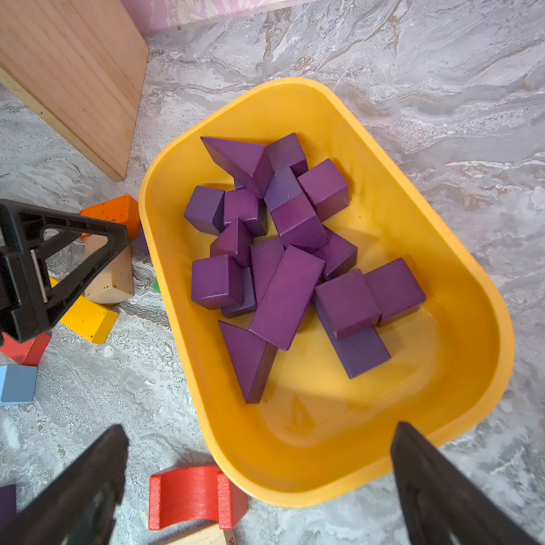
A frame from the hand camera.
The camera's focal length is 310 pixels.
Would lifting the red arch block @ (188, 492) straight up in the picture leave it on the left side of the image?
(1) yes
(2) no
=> 1
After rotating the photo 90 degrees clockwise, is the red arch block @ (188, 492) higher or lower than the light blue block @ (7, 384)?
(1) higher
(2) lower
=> 2
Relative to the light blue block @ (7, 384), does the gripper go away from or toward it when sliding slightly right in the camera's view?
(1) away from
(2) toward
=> 1
